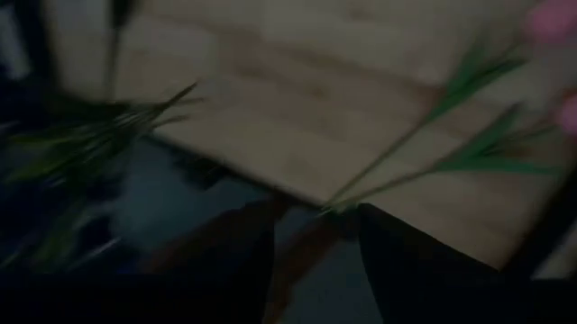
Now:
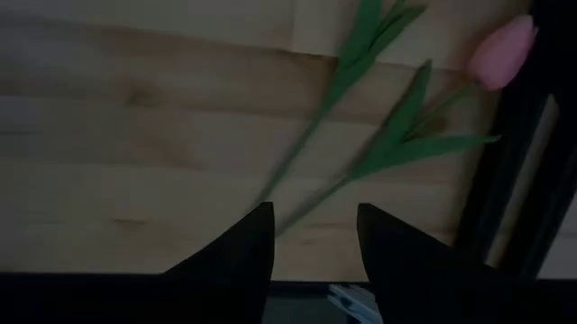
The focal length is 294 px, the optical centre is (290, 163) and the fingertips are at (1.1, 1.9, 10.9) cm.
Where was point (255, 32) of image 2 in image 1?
[393, 64]
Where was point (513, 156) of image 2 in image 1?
out of view
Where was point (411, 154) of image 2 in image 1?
[487, 166]
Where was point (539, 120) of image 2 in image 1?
out of view
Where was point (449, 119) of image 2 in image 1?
[532, 147]
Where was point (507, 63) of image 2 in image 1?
out of view
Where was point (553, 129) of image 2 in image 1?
out of view
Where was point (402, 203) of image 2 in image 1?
[474, 201]
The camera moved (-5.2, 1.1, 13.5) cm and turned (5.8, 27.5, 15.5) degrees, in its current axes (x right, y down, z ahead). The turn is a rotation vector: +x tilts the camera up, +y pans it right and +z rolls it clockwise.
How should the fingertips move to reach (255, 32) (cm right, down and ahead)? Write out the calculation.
In image 1: (393, 64)
Lens distortion: small
Without the rotation = (393, 64) rotated by (-5.8, -27.5, -15.5) degrees = (224, 95)
Disparity in y = 95 − 32 = 63 px
Pixels from centre = 95 − 163 = -68 px
Depth = (focal length × move down − pixels from centre × move ahead) / disparity = (294 × 1.1 − (-68) × 13.5) / 63 = (323.4 − (-918)) / 63 = 1241.4 / 63 = 19.7 cm
Right of the camera = (x − centre x) × depth / focal length = (255 − 290) × 19.7 / 294 = -2.3 cm
Down from the camera = (y − centre y) × depth / focal length = (32 − 163) × 19.7 / 294 = -8.8 cm
From the fingertips = (right, down, depth) − fingertips = (-2.3, -8.8, 19.7) − (1.1, 1.9, 10.9) = (-3.4, -10.7, 8.8) cm
Between the fingers? no
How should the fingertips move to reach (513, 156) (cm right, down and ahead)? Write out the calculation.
In image 1: out of view, so can't triangulate
Estimated depth ≈ 22.7 cm
Right of the camera ≈ 17.4 cm
Down from the camera ≈ -0.6 cm
From the fingertips = (right, down, depth) − fingertips = (17.4, -0.6, 22.7) − (1.1, 1.9, 10.9) = (16.3, -2.5, 11.8) cm
Between the fingers? no
